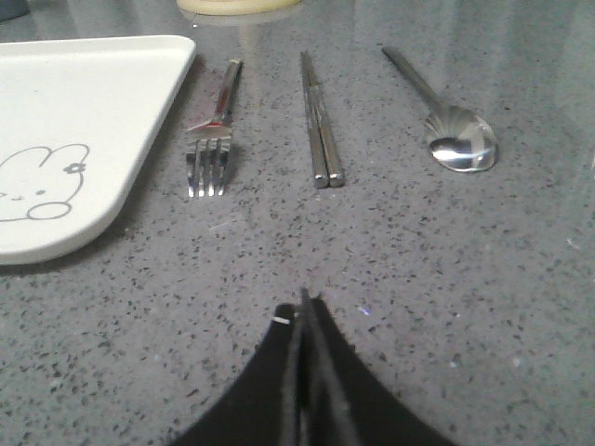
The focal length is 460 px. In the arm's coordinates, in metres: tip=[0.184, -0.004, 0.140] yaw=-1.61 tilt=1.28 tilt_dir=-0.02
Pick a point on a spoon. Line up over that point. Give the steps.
Spoon: pixel (446, 115)
Spot straight below the gripper: (316, 410)
Offset right in the image ≈ 0.085 m
Offset up in the image ≈ 0.179 m
Image right, in the arm's axes = (cos(yaw), sin(yaw)) = (cos(-1.61), sin(-1.61)) = (-0.039, -0.999)
Image up, in the arm's axes = (-sin(yaw), cos(yaw)) = (0.999, -0.039)
Move = offset right × image right + offset up × image up = 0.085 × (-0.039, -0.999) + 0.179 × (0.999, -0.039) = (0.176, -0.092) m
Target = tip + move = (0.184, -0.004) + (0.176, -0.092) = (0.360, -0.096) m
Distance to move = √(0.176² + (-0.092)²) = 0.199 m
Lined up before the move (within 0.02 m)? 0.199 ≥ 0.02, so no
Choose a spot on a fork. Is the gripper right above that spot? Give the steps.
Fork: pixel (212, 139)
Spot straight below the gripper: (316, 410)
Offset right in the image ≈ -0.048 m
Offset up in the image ≈ 0.142 m
Image right, in the arm's axes = (cos(yaw), sin(yaw)) = (cos(-1.61), sin(-1.61)) = (-0.039, -0.999)
Image up, in the arm's axes = (-sin(yaw), cos(yaw)) = (0.999, -0.039)
Move = offset right × image right + offset up × image up = -0.048 × (-0.039, -0.999) + 0.142 × (0.999, -0.039) = (0.144, 0.042) m
Target = tip + move = (0.184, -0.004) + (0.144, 0.042) = (0.328, 0.038) m
Distance to move = √(0.144² + 0.042²) = 0.150 m
Lined up (within 0.02 m)? 0.150 ≥ 0.02, so no
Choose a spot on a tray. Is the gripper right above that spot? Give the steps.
Tray: pixel (85, 103)
Spot straight below the gripper: (316, 410)
Offset right in the image ≈ -0.148 m
Offset up in the image ≈ 0.224 m
Image right, in the arm's axes = (cos(yaw), sin(yaw)) = (cos(-1.61), sin(-1.61)) = (-0.039, -0.999)
Image up, in the arm's axes = (-sin(yaw), cos(yaw)) = (0.999, -0.039)
Move = offset right × image right + offset up × image up = -0.148 × (-0.039, -0.999) + 0.224 × (0.999, -0.039) = (0.230, 0.139) m
Target = tip + move = (0.184, -0.004) + (0.230, 0.139) = (0.414, 0.135) m
Distance to move = √(0.230² + 0.139²) = 0.269 m
Lined up (within 0.02 m)? 0.269 ≥ 0.02, so no
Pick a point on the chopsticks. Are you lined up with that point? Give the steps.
Chopsticks: pixel (318, 122)
Spot straight below the gripper: (316, 410)
Offset right in the image ≈ 0.009 m
Offset up in the image ≈ 0.178 m
Image right, in the arm's axes = (cos(yaw), sin(yaw)) = (cos(-1.61), sin(-1.61)) = (-0.039, -0.999)
Image up, in the arm's axes = (-sin(yaw), cos(yaw)) = (0.999, -0.039)
Move = offset right × image right + offset up × image up = 0.009 × (-0.039, -0.999) + 0.178 × (0.999, -0.039) = (0.177, -0.016) m
Target = tip + move = (0.184, -0.004) + (0.177, -0.016) = (0.361, -0.020) m
Distance to move = √(0.177² + (-0.016)²) = 0.178 m
Lined up (within 0.02 m)? 0.178 ≥ 0.02, so no
